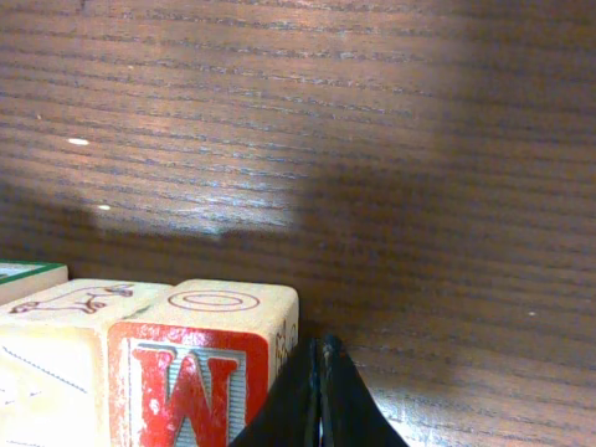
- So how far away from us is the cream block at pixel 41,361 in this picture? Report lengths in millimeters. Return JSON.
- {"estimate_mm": 78}
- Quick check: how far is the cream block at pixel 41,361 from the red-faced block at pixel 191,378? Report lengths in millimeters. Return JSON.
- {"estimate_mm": 30}
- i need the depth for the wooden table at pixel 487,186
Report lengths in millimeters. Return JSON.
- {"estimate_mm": 89}
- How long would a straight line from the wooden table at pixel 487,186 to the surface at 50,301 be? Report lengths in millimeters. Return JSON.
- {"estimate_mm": 101}
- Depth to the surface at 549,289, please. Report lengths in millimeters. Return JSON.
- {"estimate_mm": 89}
